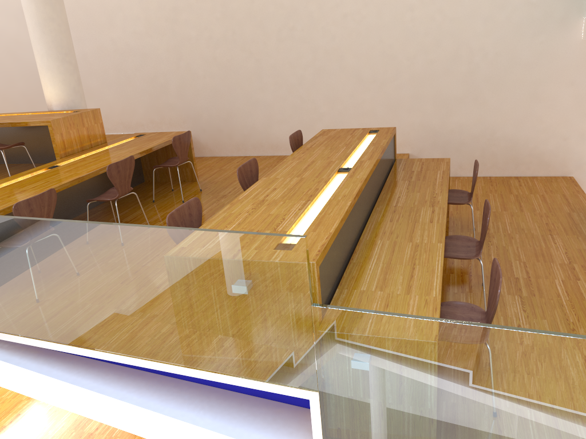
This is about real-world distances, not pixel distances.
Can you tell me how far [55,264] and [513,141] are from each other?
5.33m

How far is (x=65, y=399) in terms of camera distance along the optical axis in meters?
3.01

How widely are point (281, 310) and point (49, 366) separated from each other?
172 centimetres

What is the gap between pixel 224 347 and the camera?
2459 millimetres

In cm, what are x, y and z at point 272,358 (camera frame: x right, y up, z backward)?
(-10, -65, -237)

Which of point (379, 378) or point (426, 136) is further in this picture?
point (426, 136)

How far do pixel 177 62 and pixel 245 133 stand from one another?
1.35 metres

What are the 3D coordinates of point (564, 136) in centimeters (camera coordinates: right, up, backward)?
(318, 97, -594)

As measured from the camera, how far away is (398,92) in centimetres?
631

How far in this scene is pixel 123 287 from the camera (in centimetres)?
257

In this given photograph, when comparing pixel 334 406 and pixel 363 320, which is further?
pixel 334 406

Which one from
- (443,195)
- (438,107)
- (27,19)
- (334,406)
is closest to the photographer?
(334,406)

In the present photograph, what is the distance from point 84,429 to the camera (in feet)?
20.5

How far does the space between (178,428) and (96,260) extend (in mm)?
1000

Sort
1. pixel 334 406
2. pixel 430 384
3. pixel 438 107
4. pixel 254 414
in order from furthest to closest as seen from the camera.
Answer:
pixel 438 107
pixel 254 414
pixel 334 406
pixel 430 384

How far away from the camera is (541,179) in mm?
6052

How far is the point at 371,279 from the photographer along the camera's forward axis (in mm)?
2713

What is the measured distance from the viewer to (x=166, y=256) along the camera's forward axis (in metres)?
2.39

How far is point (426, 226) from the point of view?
3356 millimetres

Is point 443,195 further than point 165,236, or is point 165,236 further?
point 443,195

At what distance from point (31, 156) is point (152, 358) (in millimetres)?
4396

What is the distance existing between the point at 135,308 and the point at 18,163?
4.52 metres

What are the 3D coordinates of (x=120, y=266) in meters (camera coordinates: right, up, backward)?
(-0.86, -0.23, -2.53)
